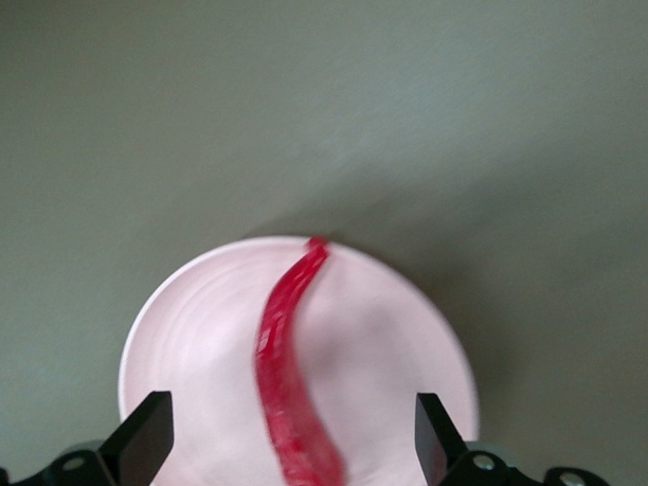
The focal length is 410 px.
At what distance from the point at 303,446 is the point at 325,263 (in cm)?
10.5

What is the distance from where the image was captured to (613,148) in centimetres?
19.8

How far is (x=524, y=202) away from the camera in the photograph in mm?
208

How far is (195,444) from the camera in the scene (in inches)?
9.83

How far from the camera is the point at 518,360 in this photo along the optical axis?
0.731ft

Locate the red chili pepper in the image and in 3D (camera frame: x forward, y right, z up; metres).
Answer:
[290,380], at (0.233, -0.019, -0.078)

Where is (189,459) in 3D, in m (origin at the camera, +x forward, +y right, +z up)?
(0.249, -0.083, -0.133)

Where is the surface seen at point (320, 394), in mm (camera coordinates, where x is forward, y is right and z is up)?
(241, -2, -89)

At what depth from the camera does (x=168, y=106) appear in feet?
0.752

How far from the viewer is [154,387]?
246 mm

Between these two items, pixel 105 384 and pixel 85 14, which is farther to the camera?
pixel 105 384

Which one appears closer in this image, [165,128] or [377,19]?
[377,19]

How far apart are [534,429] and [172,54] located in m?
0.290

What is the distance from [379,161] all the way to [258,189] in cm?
6.8

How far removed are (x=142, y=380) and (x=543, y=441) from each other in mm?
234

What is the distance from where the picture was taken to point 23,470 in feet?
0.970

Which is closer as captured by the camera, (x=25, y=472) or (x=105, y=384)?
(x=105, y=384)

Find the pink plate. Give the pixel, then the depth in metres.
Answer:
(192, 337), 0.242 metres

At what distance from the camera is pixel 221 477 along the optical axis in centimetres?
25.1
